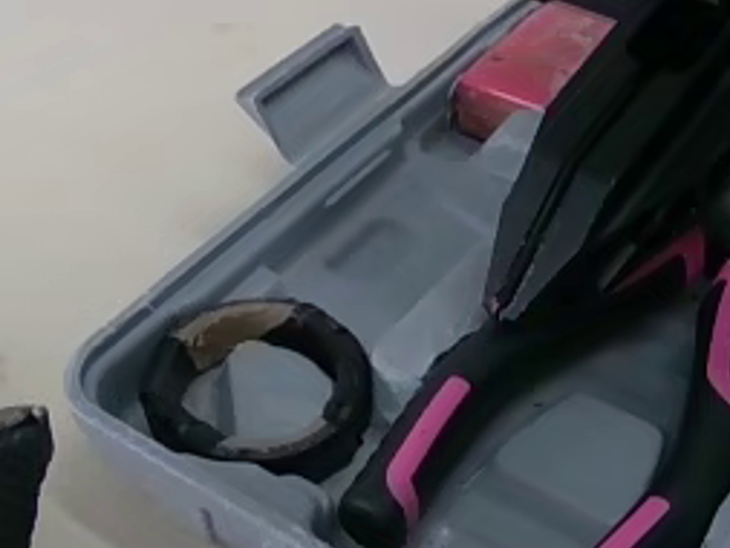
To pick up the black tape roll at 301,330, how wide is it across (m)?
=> 0.045m wide.
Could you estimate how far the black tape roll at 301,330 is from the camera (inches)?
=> Looks like 9.0in.
